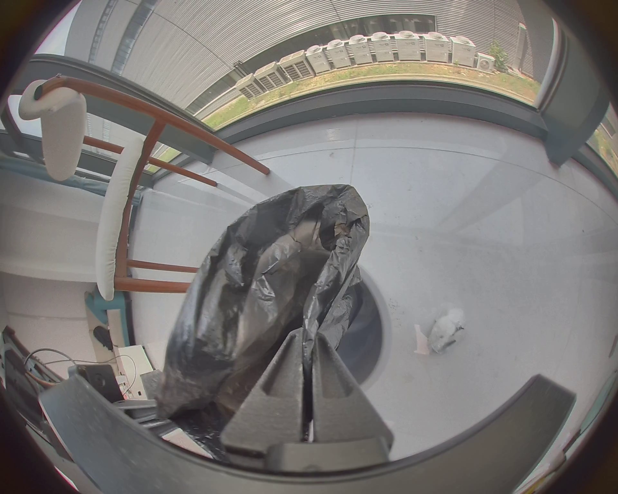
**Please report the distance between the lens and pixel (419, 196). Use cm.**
Somewhere near 34.9 centimeters.

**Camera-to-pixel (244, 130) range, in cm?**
Roughly 61.2 centimeters from the viewpoint.

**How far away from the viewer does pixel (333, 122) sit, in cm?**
Roughly 47.3 centimeters from the viewpoint.

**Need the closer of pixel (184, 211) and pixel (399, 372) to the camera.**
It's pixel (399, 372).

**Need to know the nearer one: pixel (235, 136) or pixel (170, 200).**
pixel (235, 136)

